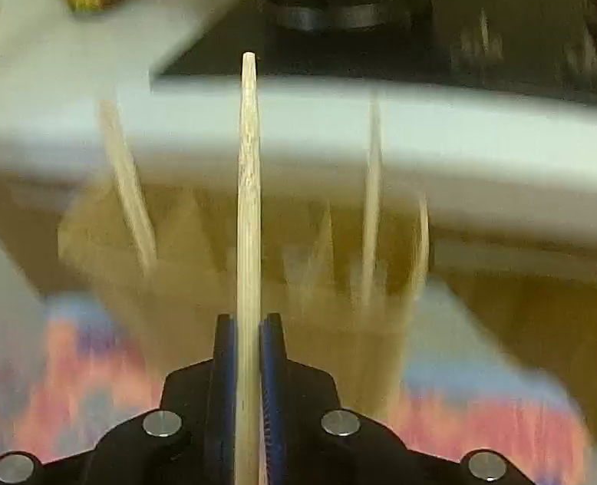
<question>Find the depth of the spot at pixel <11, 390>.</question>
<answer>333 mm</answer>
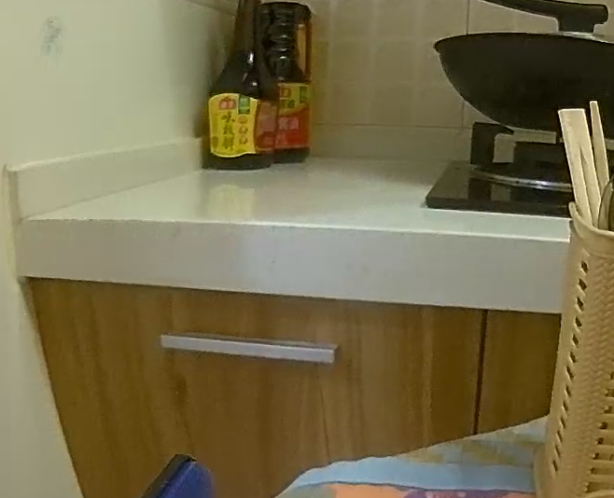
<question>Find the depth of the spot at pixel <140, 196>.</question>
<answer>570 mm</answer>
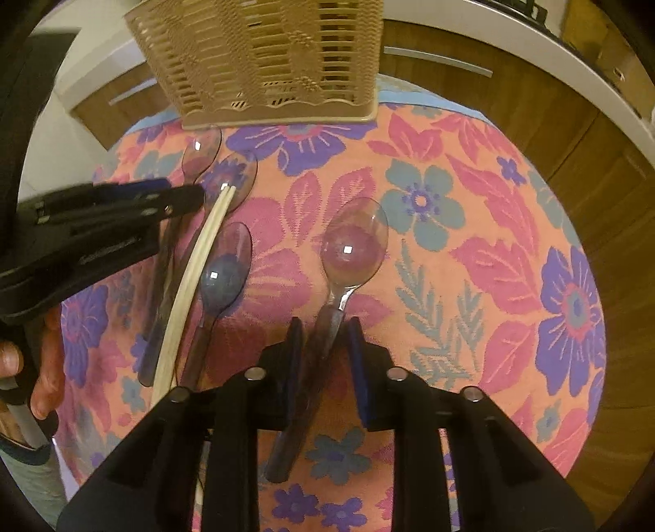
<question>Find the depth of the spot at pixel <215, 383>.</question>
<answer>122 mm</answer>
